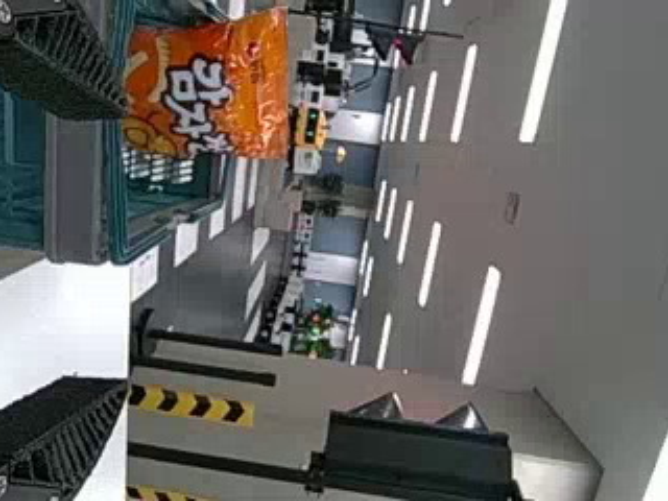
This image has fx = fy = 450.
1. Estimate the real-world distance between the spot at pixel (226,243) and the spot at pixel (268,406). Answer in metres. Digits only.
2.63
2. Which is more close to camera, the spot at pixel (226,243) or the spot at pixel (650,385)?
spot at pixel (650,385)
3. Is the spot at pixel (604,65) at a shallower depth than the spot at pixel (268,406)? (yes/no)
No
